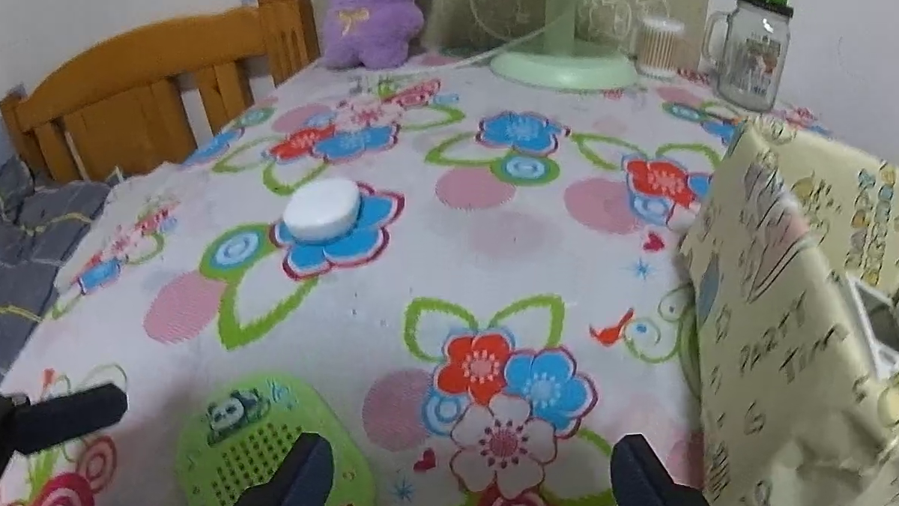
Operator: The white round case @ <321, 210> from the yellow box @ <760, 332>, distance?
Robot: roughly 0.234 m
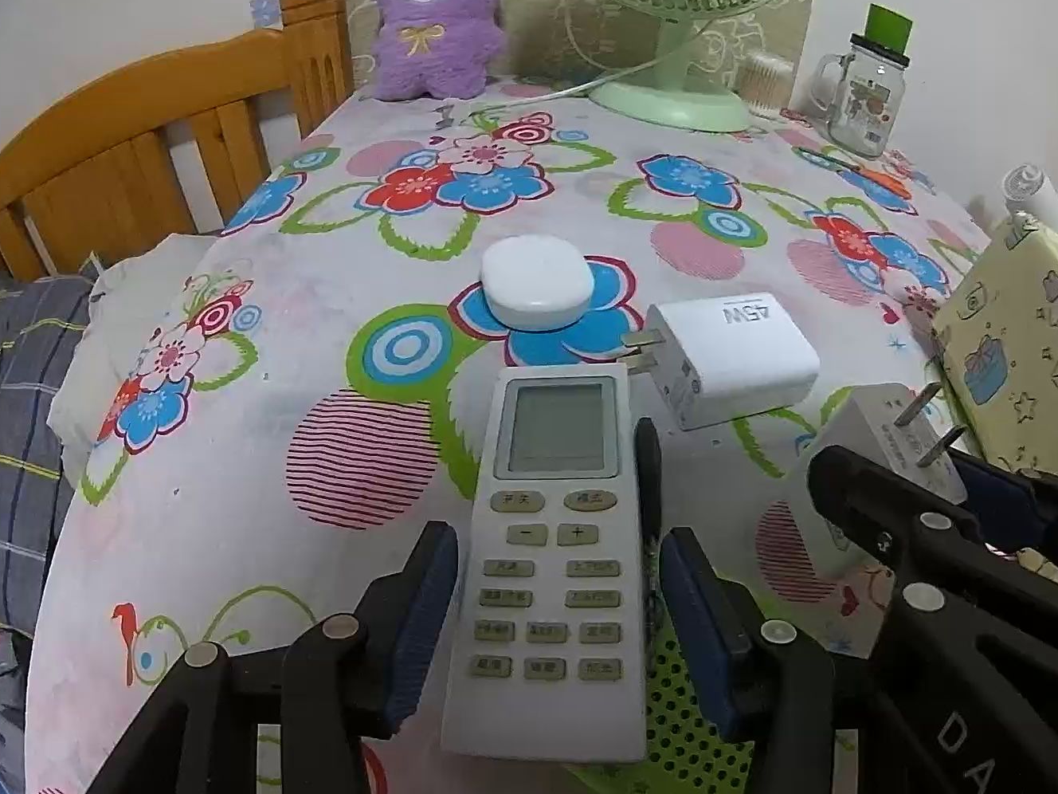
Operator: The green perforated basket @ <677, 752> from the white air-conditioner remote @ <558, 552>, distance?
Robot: roughly 0.066 m
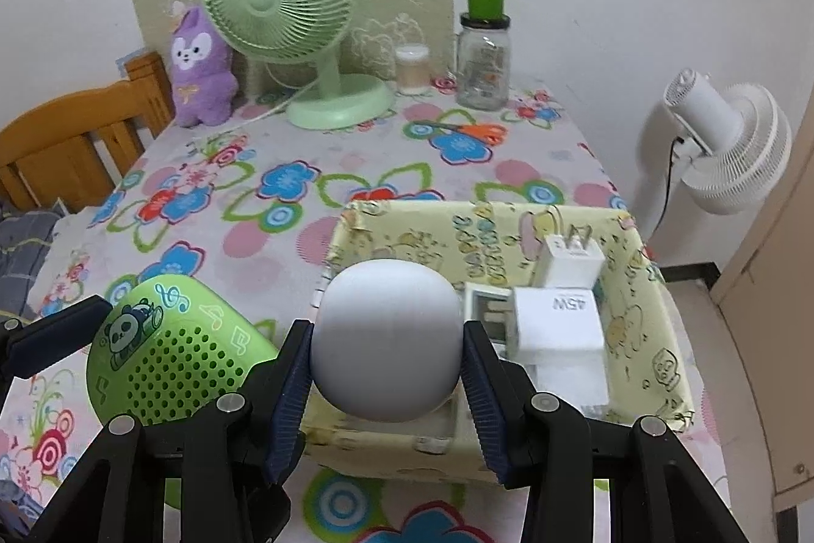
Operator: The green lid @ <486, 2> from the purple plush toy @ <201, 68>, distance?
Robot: roughly 0.449 m
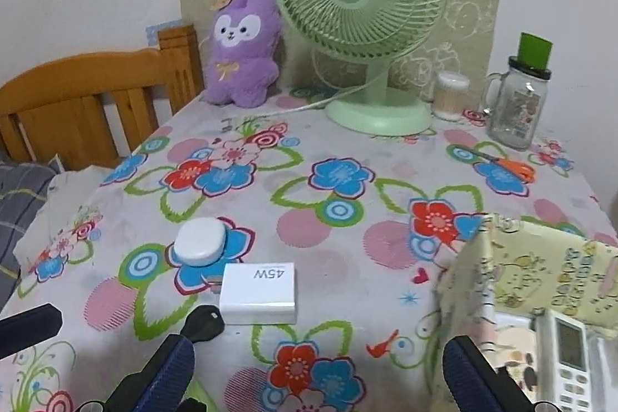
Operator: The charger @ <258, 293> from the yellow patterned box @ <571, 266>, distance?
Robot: roughly 0.229 m
